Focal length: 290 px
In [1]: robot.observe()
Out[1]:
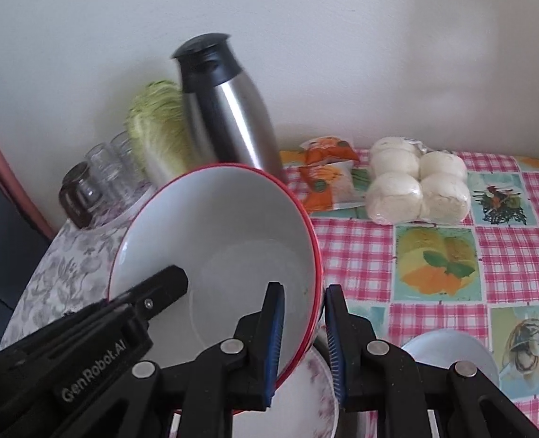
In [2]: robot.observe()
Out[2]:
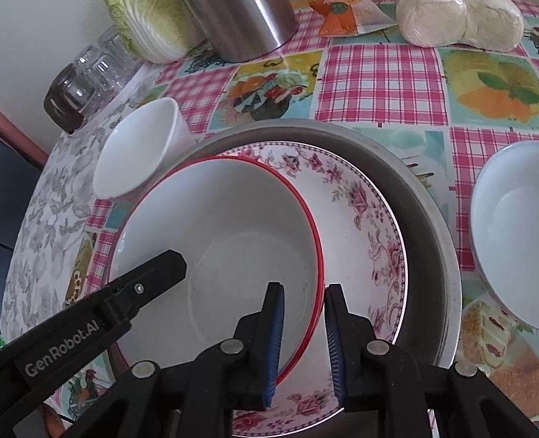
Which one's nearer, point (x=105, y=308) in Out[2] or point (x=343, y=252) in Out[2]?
point (x=105, y=308) in Out[2]
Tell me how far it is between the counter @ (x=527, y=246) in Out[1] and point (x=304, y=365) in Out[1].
338 mm
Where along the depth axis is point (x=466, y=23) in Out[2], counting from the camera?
193 mm
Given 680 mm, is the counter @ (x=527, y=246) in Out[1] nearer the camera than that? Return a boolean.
true
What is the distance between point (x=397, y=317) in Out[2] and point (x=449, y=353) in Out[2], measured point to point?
31 mm
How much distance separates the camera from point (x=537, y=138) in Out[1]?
379 mm
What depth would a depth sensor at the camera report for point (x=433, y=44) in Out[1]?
354 mm
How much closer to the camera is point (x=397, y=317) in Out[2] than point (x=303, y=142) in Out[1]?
405 mm
